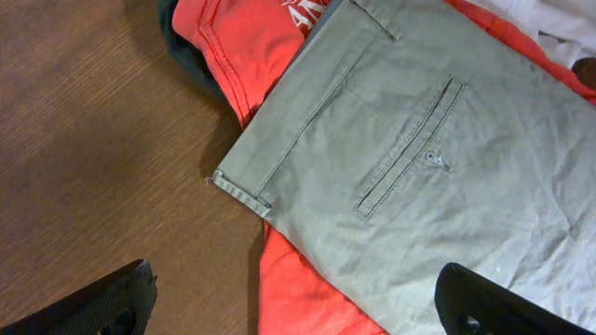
does the camera sit more than 500 millimetres from the point at (435, 184)
A) Yes B) No
B
Report the depth value at the point at (428, 85).
A) 153 millimetres B) 242 millimetres
B
what's the real distance the point at (428, 85) to the point at (232, 163)
A) 36 millimetres B) 168 millimetres C) 78 millimetres D) 17 millimetres
B
If you measured straight from the point at (435, 184) to the point at (249, 234) with a ruler, what would you get?
A) 156 millimetres B) 56 millimetres C) 93 millimetres
A
distance from camera to the point at (525, 290)?
A) 862 millimetres B) 564 millimetres C) 241 millimetres D) 369 millimetres
C
How far is the point at (158, 244) from me, looking through this camera?
A) 120 millimetres B) 483 millimetres C) 241 millimetres D) 60 millimetres
C
